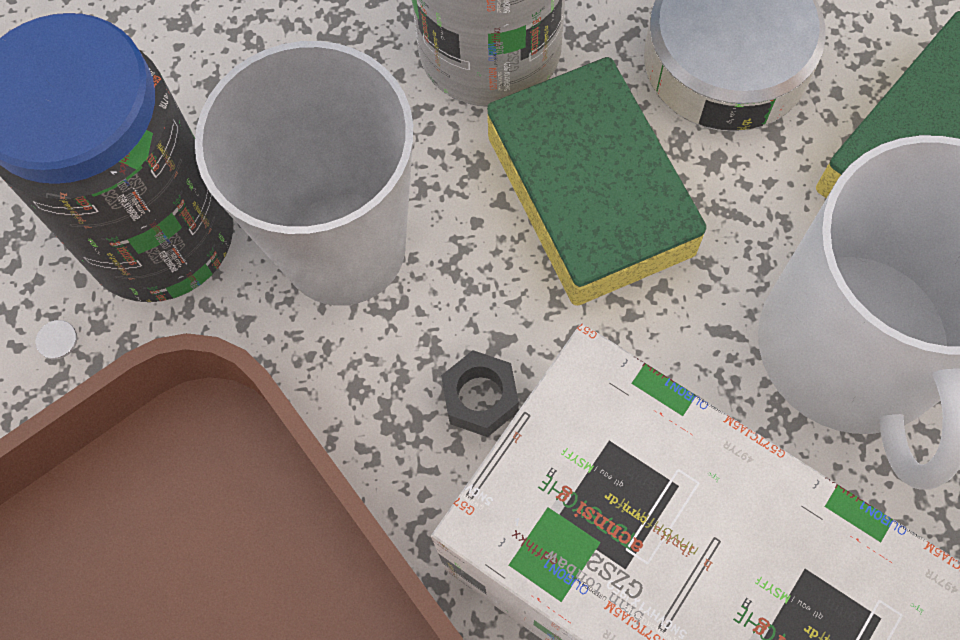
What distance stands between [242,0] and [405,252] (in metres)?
0.173

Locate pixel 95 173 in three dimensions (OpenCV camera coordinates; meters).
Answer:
(-0.145, -0.055, 0.417)

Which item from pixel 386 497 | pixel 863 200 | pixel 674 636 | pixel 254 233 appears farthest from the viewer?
pixel 386 497

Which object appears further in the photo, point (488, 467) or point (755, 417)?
point (755, 417)

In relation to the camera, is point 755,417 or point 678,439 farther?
point 755,417

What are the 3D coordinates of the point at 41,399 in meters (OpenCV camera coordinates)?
(-0.205, 0.037, 0.517)

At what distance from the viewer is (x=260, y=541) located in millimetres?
488

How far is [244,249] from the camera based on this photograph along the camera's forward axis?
541mm

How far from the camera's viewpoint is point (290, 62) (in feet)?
1.497

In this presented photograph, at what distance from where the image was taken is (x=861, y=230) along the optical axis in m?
0.499

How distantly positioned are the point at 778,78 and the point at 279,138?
0.773 ft

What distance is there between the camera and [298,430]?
463mm

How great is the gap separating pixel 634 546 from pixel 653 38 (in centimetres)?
26.4

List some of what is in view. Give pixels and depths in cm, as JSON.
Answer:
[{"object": "sponge", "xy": [594, 180], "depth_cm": 51.4}, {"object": "can", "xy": [733, 58], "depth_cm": 53.0}]

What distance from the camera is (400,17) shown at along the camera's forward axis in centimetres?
58.4

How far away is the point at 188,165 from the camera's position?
1.522 ft

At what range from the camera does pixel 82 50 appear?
422 millimetres

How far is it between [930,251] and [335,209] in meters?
0.277
